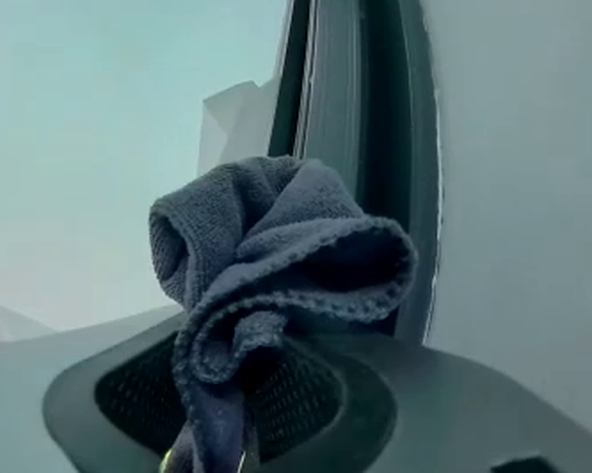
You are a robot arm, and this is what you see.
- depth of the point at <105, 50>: 224 millimetres
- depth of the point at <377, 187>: 137 millimetres
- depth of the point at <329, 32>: 139 millimetres
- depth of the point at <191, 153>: 267 millimetres
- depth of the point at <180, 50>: 249 millimetres
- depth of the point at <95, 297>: 265 millimetres
